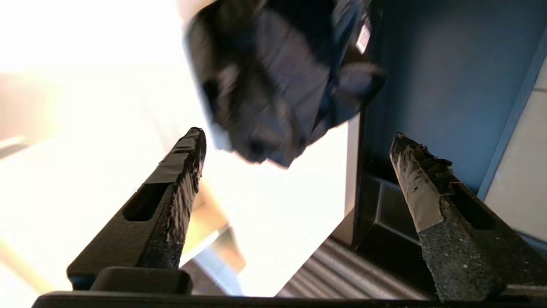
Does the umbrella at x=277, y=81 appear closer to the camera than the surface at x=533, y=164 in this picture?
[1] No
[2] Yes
2
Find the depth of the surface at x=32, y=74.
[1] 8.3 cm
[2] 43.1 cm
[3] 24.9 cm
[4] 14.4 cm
3
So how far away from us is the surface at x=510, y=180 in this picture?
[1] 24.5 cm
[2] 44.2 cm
2
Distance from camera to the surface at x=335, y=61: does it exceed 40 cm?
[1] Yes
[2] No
2
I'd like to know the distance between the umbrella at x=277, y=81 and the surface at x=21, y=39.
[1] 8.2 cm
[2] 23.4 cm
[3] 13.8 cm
2
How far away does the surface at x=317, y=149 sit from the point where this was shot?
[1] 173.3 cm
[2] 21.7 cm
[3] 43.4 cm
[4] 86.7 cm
3
